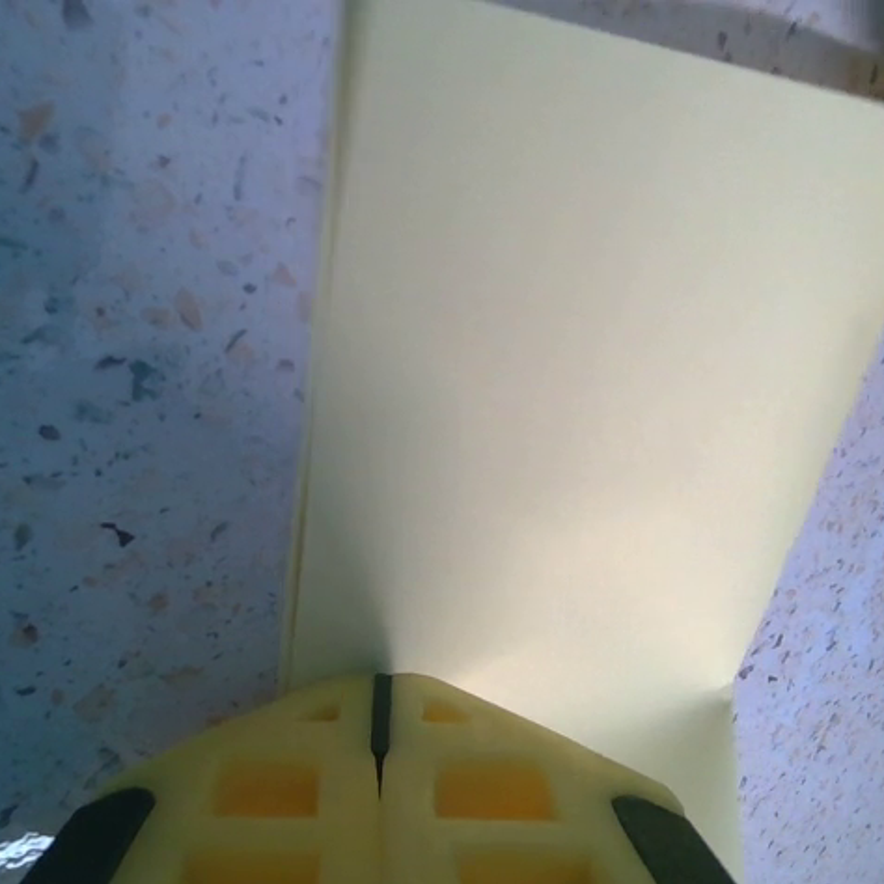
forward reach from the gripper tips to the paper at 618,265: 2.2 cm
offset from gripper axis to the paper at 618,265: right 2.8 cm, up 5.2 cm
